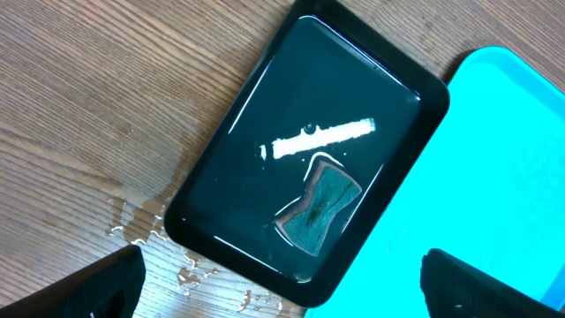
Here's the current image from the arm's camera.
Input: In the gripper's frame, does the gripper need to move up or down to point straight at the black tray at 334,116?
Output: down
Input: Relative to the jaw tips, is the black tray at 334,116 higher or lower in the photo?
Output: higher
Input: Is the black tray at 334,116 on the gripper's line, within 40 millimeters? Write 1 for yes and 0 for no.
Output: 0
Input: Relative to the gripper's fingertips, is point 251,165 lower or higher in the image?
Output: higher
